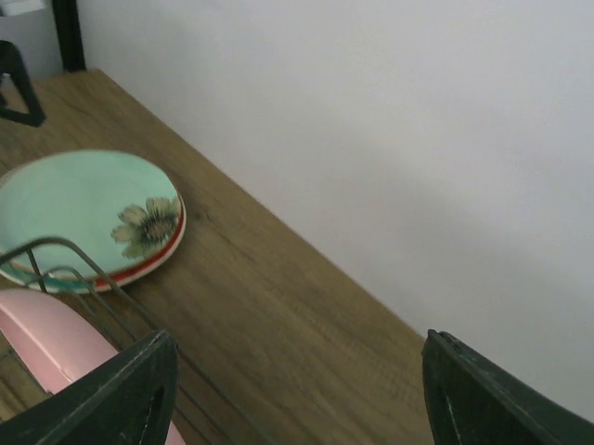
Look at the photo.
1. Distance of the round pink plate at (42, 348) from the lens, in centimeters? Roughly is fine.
The depth is 17 cm.
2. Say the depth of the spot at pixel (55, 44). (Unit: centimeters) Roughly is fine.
Roughly 64 cm from the viewpoint.
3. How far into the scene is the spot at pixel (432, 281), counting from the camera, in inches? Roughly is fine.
17 in from the camera.
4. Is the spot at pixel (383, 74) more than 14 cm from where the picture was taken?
Yes
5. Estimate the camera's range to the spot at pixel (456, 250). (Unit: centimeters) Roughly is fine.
It's roughly 39 cm from the lens.
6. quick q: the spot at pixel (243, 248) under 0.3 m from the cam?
No
